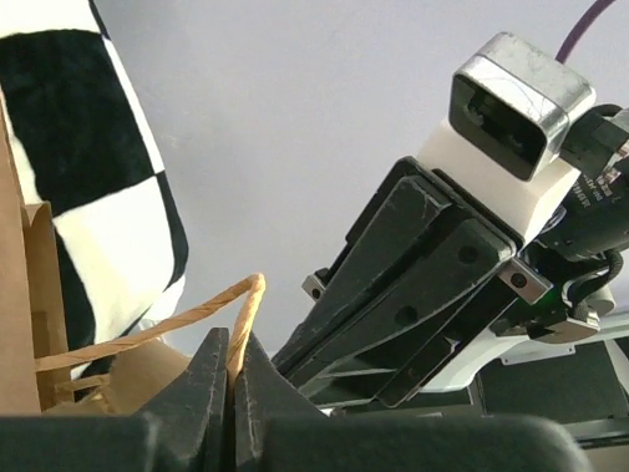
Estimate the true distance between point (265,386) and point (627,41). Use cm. About 74.3 centimetres apart.
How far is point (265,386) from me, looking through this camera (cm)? Maybe 9.5 centimetres.
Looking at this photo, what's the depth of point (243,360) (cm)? It's about 11.2 centimetres away.
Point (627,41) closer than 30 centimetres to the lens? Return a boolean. false
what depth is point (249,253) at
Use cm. Approximately 81.9 centimetres.
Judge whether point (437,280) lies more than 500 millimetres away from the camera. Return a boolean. false
